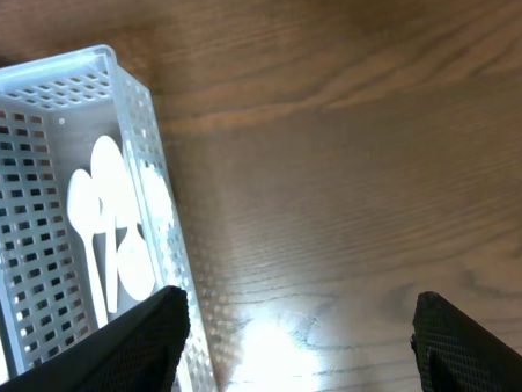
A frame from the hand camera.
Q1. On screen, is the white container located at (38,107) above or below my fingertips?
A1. above

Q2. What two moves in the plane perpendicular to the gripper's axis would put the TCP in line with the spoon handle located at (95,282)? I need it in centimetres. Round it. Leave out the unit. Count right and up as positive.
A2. -20, -17

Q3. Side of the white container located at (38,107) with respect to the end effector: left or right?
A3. left

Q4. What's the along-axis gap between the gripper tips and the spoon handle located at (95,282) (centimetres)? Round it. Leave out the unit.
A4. 21

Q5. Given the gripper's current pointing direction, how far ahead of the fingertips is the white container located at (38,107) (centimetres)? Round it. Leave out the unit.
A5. 26

